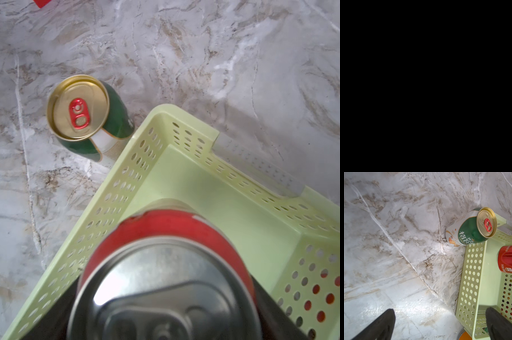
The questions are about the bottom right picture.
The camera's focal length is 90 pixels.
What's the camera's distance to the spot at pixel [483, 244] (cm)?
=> It's 21.4 centimetres away.
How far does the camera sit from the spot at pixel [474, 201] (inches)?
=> Somewhere near 11.7 inches.
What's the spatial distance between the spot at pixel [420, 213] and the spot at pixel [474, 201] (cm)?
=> ~19.2 centimetres
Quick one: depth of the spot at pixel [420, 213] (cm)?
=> Close to 24.4 centimetres.
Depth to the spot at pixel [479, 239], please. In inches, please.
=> The spot at pixel [479, 239] sits about 6.7 inches away.
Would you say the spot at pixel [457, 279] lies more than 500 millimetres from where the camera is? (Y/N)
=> N.
